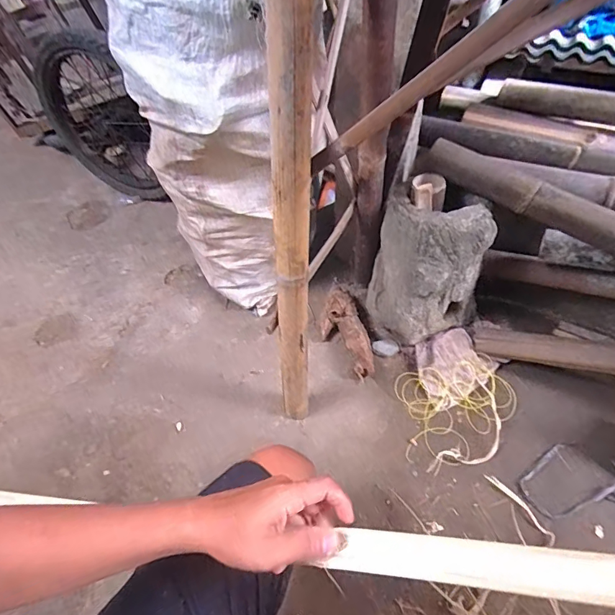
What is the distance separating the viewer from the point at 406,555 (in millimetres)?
365

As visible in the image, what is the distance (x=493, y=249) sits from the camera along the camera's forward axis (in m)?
1.05

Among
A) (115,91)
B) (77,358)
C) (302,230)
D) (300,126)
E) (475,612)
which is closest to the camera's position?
(300,126)

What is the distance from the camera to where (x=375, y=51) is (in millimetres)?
686

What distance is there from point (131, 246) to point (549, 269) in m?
1.25

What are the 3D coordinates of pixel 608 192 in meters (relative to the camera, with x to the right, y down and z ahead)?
(0.632, -0.242, 0.896)

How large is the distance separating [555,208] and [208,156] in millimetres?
683

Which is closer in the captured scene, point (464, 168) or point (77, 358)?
point (464, 168)

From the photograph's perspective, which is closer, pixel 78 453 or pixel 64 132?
pixel 78 453

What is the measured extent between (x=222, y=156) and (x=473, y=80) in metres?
1.10

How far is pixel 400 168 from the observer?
101.7cm

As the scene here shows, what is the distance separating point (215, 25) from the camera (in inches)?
25.95

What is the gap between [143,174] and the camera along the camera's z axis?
155.1 cm

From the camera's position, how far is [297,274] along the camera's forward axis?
0.66 m

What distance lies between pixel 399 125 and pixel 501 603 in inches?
34.36

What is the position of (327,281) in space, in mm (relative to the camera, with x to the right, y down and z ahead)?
(59, -75, 1247)

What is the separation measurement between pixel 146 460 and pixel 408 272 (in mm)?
719

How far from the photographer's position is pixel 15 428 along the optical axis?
3.308 ft

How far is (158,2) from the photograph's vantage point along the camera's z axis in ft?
2.15

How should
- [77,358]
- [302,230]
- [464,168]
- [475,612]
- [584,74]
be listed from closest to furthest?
[302,230]
[475,612]
[464,168]
[77,358]
[584,74]

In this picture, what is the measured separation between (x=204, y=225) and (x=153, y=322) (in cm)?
34.7

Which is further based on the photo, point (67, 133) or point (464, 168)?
point (67, 133)

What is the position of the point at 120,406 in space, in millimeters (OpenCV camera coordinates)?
(-450, 238, 1024)
